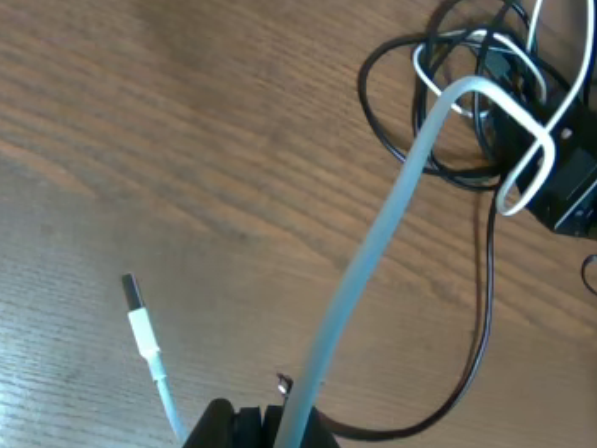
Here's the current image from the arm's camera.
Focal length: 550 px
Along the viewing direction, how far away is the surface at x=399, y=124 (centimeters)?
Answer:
39.1
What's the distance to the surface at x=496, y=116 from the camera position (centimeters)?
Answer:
39.9
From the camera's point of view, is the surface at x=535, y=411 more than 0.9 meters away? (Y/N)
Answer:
N
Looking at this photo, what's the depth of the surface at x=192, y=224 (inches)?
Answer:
13.6
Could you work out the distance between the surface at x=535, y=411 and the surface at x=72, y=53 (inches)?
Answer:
17.1
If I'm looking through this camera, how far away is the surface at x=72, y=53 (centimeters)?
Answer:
31.3
